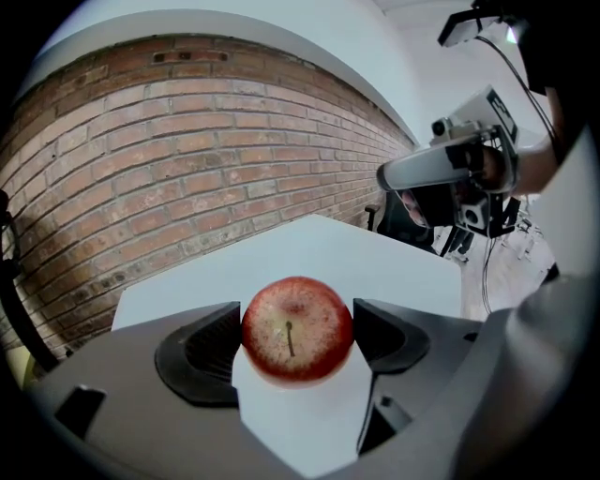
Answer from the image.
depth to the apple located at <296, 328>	6.2 cm
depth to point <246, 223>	45.5 cm
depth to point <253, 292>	27.1 cm
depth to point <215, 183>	35.1 cm
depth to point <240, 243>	44.6 cm
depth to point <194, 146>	28.0 cm
